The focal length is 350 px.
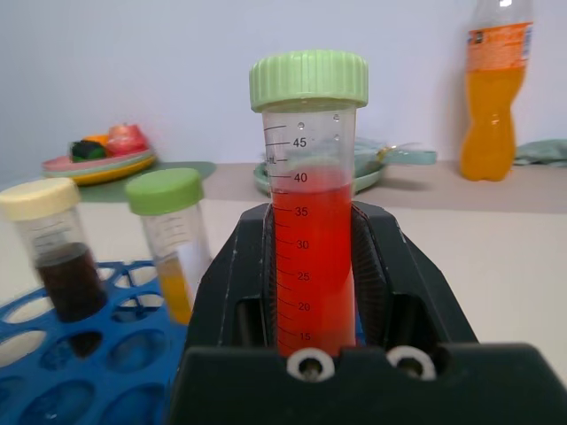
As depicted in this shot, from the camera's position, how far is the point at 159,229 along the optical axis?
147mm

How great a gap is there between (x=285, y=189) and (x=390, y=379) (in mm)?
54

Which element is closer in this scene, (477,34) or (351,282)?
(351,282)

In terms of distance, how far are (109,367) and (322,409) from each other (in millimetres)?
129

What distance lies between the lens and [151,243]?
15.2cm

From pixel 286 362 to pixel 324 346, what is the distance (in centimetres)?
5.3

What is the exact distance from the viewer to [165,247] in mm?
151

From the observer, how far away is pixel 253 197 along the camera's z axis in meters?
0.466

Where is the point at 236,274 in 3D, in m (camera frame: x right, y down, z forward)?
(-0.009, 0.012, 0.069)

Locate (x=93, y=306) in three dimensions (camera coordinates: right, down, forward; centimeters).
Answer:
(-9.5, 4.8, 17.7)

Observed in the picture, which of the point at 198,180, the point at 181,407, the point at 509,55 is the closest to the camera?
the point at 181,407

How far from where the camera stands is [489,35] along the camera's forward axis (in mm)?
383

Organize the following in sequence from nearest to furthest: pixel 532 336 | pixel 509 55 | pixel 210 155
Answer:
pixel 532 336
pixel 509 55
pixel 210 155

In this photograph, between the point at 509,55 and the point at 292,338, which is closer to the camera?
the point at 292,338

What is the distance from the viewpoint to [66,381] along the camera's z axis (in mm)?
139

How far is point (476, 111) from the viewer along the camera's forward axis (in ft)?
1.373

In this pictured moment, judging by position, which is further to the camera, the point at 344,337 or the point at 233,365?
the point at 344,337

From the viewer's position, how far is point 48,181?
0.168 metres

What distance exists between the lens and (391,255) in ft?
0.237

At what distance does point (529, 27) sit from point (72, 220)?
1.526 ft

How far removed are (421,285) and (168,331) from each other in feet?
0.426

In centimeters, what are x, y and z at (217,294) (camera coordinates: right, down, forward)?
(-1.2, 1.5, 6.6)

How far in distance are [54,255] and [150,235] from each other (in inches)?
2.13
